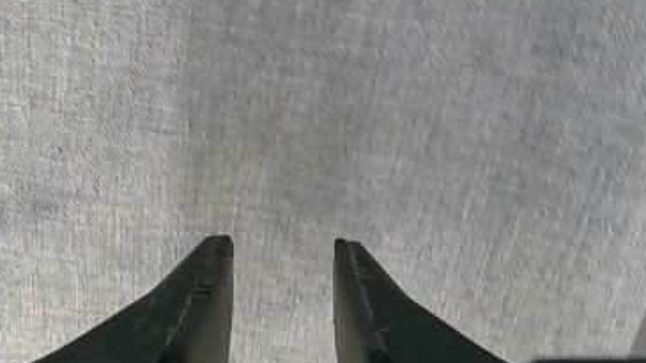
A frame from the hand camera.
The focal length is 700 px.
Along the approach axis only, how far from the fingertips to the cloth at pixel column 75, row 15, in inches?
Looks like 1.7 in.

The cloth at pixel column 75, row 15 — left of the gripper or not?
yep

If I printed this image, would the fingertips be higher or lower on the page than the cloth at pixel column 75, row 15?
In the image, the fingertips appear lower than the cloth at pixel column 75, row 15.

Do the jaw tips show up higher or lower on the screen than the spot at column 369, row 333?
The jaw tips are higher in the frame.

